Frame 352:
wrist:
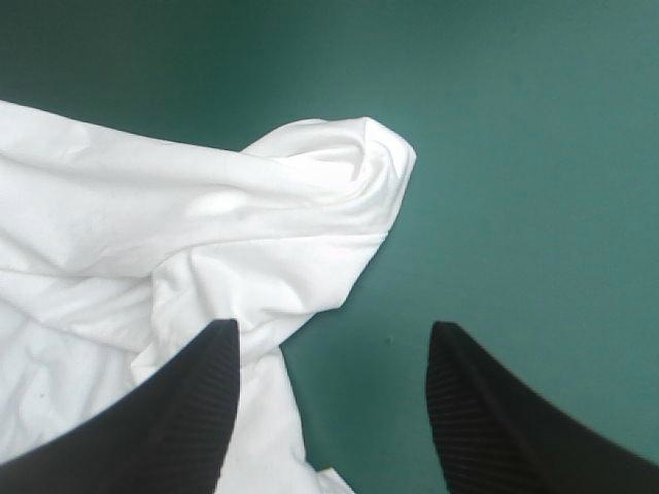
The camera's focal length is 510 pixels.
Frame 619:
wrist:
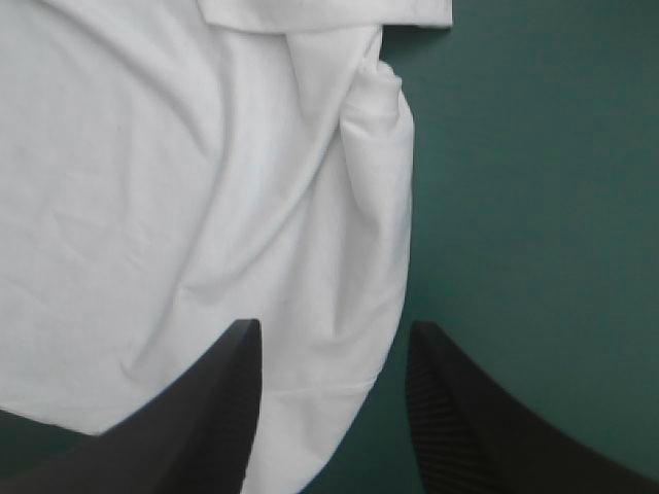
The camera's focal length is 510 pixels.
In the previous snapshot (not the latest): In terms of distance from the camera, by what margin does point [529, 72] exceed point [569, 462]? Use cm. Estimated 30.0 centimeters.
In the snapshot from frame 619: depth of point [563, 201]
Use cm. Depth: 29.9 centimeters.
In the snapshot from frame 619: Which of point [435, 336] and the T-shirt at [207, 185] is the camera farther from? I think the T-shirt at [207, 185].
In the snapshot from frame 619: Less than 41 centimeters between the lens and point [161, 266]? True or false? True
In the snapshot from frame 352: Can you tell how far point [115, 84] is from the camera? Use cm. About 37.5 centimeters from the camera.
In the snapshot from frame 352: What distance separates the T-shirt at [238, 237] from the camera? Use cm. 31.3 centimeters.
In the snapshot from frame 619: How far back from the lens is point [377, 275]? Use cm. Its depth is about 28.9 centimeters.
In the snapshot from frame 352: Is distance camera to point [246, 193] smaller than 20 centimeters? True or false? False
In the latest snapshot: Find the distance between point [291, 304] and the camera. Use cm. It's 30.6 centimeters away.
